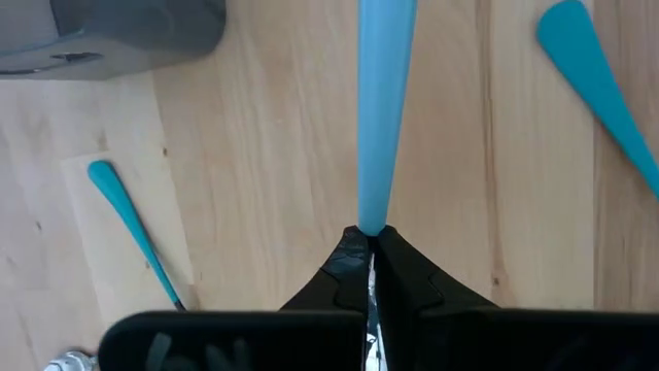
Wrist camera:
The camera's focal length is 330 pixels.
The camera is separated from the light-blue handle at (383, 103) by 9 cm.
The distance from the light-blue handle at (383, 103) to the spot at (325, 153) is 10 cm.
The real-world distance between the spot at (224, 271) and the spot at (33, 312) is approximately 19 cm.
